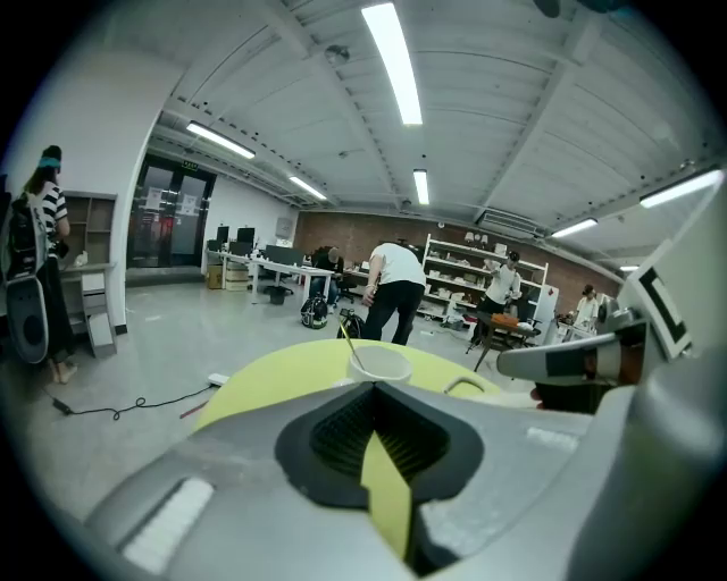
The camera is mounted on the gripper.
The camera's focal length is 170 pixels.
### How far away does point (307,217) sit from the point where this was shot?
about 198.9 in

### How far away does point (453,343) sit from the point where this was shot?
about 100.8 in

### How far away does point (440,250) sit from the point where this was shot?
about 147.3 in

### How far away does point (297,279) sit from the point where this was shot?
about 184.7 in

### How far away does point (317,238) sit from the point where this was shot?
about 195.6 in

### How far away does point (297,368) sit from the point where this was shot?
about 13.5 in

